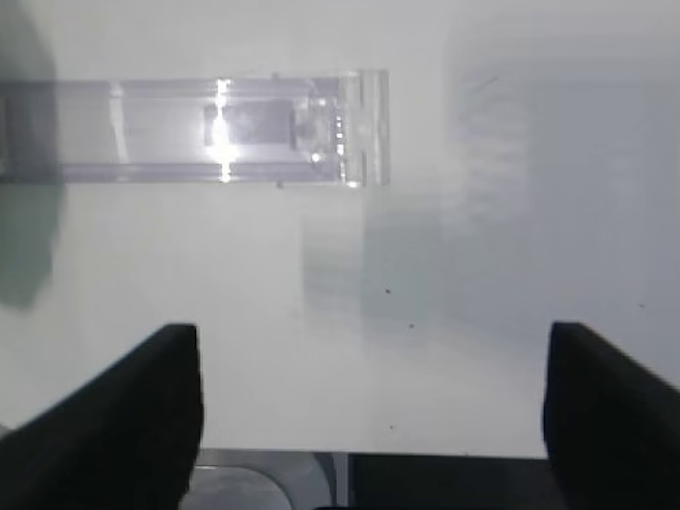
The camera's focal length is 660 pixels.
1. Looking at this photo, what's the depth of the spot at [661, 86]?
21.4 centimetres
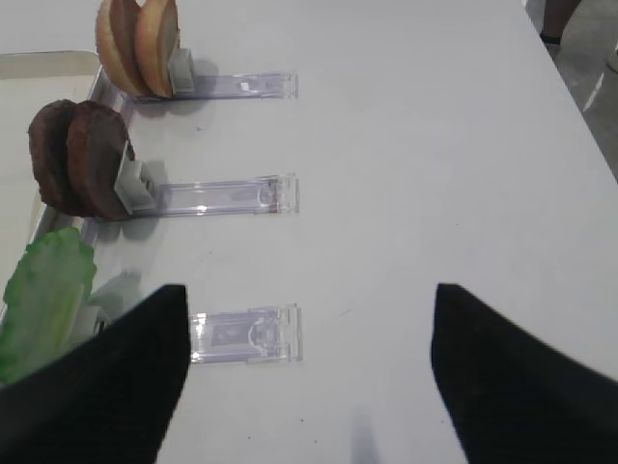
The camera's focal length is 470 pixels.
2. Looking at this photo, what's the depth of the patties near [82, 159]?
32.1 centimetres
